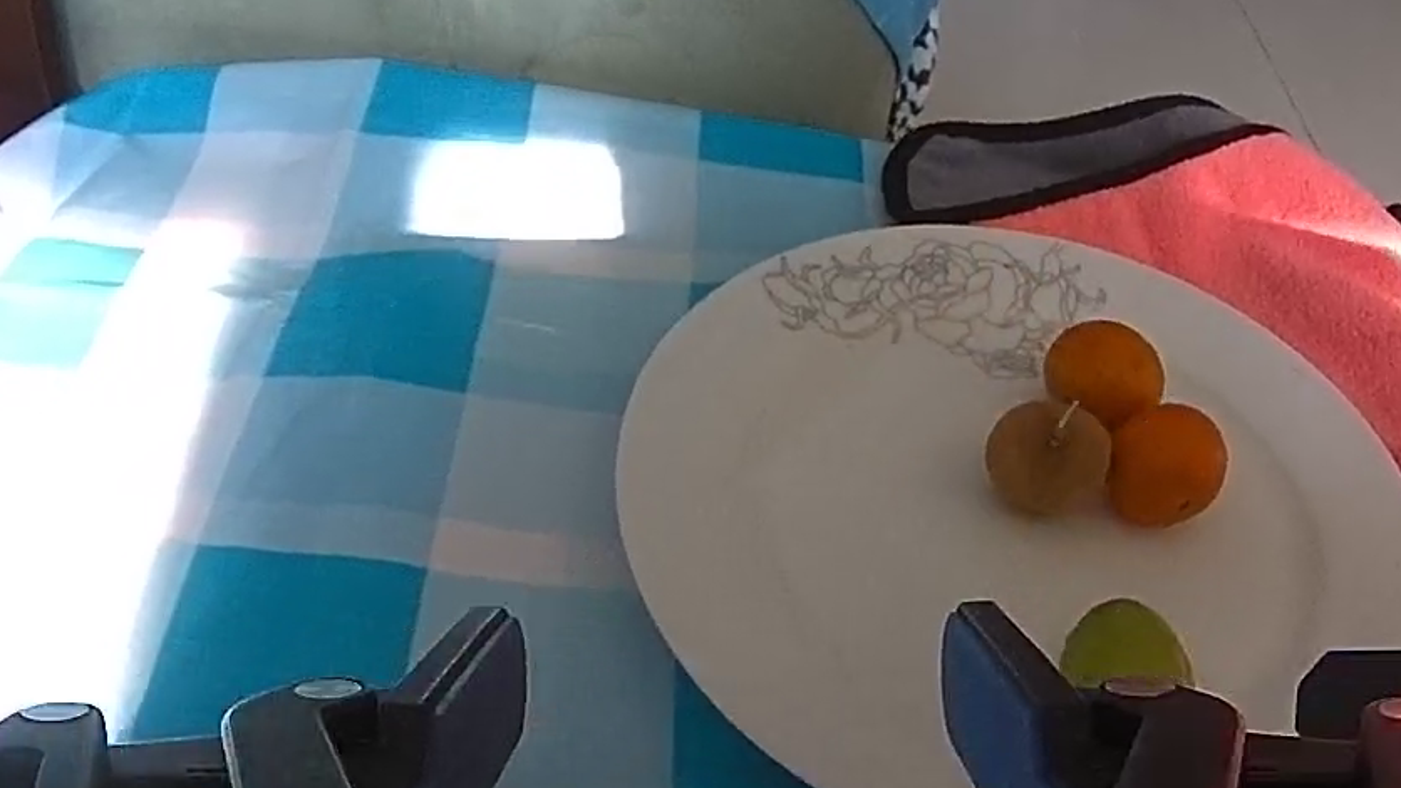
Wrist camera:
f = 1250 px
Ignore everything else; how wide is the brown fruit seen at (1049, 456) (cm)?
about 3.1 cm
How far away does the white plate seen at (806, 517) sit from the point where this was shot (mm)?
about 288 mm
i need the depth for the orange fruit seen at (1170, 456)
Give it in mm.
about 284 mm
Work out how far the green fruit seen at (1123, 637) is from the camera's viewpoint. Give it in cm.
about 23.9 cm
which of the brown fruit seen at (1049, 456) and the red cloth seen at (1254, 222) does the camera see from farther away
the red cloth
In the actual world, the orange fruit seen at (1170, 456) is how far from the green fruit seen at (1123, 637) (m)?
about 0.061 m
